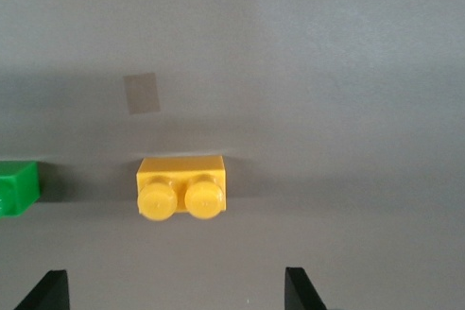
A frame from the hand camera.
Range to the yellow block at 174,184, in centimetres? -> 26.1 centimetres
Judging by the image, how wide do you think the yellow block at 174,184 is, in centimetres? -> 6.0 centimetres
